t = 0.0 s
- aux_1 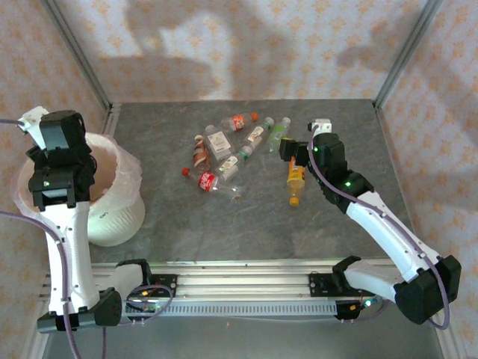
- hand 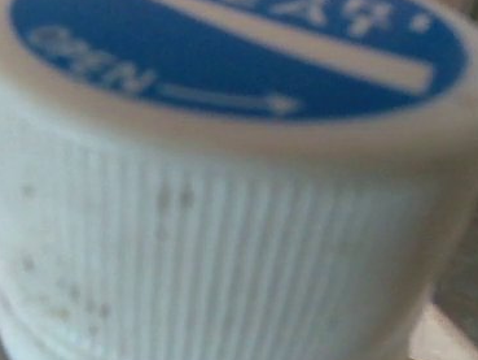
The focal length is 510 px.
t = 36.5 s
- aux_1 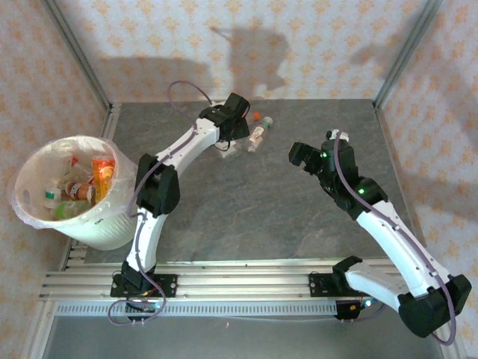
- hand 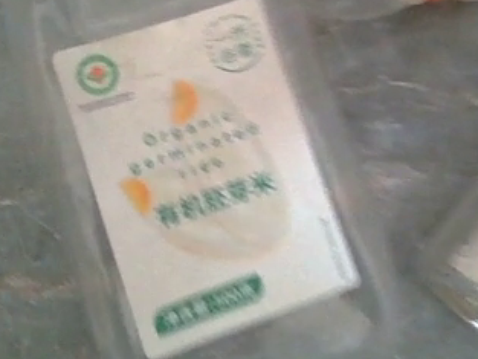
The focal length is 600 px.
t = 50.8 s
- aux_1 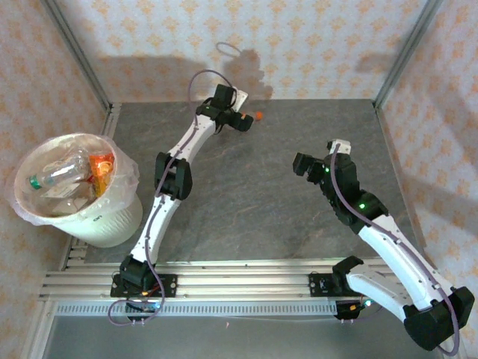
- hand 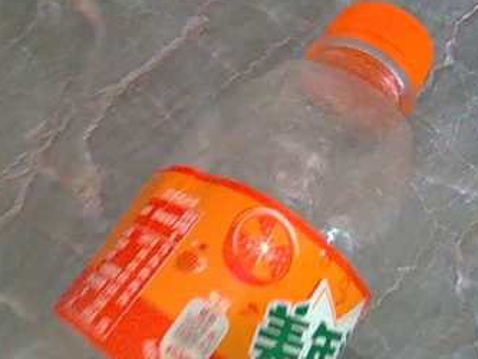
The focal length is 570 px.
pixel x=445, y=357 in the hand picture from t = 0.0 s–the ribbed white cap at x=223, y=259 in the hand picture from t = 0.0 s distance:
16.8 cm
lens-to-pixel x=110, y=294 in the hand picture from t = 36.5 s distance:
16.1 cm
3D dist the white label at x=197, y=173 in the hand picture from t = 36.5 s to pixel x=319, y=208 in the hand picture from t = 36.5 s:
3.5 cm
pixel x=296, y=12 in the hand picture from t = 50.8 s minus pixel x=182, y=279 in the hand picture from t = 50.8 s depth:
8.2 cm
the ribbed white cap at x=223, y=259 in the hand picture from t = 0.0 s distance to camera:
9.2 cm
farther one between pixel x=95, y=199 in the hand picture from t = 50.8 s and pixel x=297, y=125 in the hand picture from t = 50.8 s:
Pixel x=95, y=199 in the hand picture from t = 50.8 s
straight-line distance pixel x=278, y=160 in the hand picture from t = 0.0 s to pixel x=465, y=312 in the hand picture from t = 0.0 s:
52.4 cm
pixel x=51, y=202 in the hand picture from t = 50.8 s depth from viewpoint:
16.6 cm
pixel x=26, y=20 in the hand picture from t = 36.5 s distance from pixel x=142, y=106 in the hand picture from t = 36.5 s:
4.0 cm
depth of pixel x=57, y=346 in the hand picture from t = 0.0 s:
9.5 cm
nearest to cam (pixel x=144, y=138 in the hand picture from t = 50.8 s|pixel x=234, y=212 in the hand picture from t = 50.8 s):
Pixel x=234, y=212 in the hand picture from t = 50.8 s
